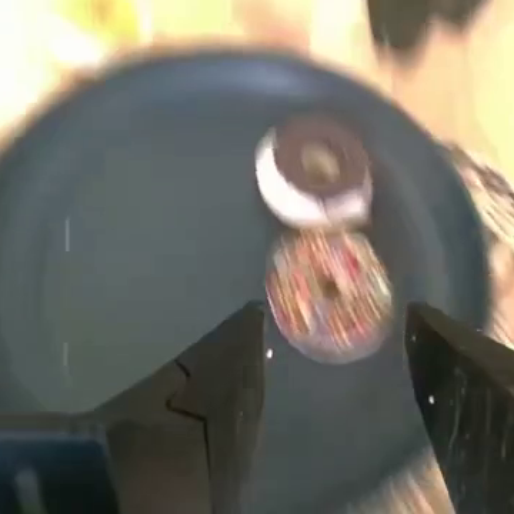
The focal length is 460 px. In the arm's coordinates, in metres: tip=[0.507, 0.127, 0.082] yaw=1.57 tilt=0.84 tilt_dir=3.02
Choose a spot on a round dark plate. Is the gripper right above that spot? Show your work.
Round dark plate: at (122, 233)
Going straight down, the gripper lands at: (290, 391)
Offset right in the picture ≈ -0.069 m
Offset up in the picture ≈ 0.060 m
Picture right, in the arm's axes = (cos(yaw), sin(yaw)) = (cos(1.57), sin(1.57)) = (0.001, 1.000)
Picture up, in the arm's axes = (-sin(yaw), cos(yaw)) = (-1.000, 0.001)
Move = offset right · picture right + offset up · picture up = -0.069 · (0.001, 1.000) + 0.060 · (-1.000, 0.001) = (-0.060, -0.069) m
New position = tip + move = (0.507, 0.127) + (-0.060, -0.069) = (0.447, 0.058) m
Length of the move = √((-0.060)² + (-0.069)²) = 0.091 m
Lined up (within 0.02 m)? 0.091 ≥ 0.02, so no
